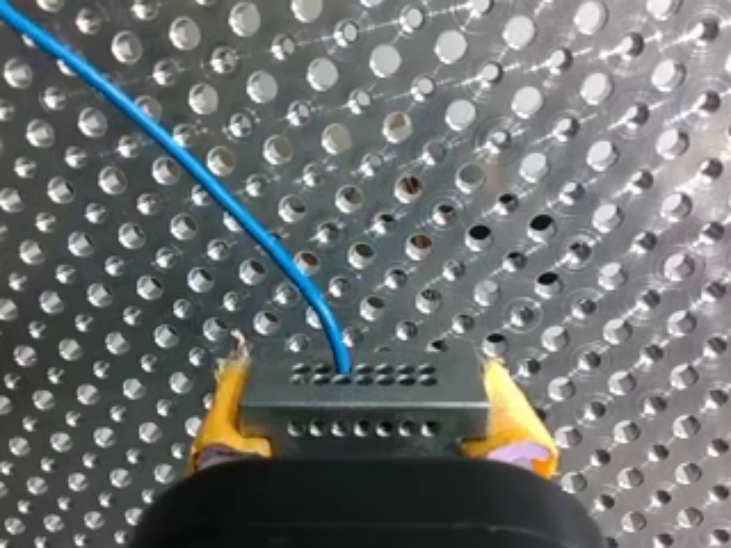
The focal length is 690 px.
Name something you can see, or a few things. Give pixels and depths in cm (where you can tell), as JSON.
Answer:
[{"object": "blue cable", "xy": [199, 172]}, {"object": "connector", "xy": [364, 396], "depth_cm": 11.4}]

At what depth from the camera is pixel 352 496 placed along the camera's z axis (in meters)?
0.080

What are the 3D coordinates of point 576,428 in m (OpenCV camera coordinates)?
(0.076, 0.056, 0.250)

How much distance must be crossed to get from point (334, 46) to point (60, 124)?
0.097m

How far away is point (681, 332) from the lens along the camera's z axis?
232mm

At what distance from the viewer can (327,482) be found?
0.082 metres

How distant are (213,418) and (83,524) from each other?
22.0 cm

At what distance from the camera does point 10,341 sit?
0.267 m

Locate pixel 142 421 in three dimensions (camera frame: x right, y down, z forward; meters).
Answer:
(-0.089, 0.059, 0.273)

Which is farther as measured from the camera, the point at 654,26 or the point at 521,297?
the point at 521,297

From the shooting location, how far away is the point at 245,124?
0.225m

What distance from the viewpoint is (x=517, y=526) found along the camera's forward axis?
0.249 feet

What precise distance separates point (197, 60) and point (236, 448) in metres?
0.148

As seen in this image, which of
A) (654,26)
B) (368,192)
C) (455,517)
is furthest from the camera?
(368,192)

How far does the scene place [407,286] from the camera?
0.238 meters

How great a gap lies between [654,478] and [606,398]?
0.038m

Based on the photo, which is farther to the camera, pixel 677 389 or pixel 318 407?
pixel 677 389

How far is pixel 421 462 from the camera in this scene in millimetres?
85
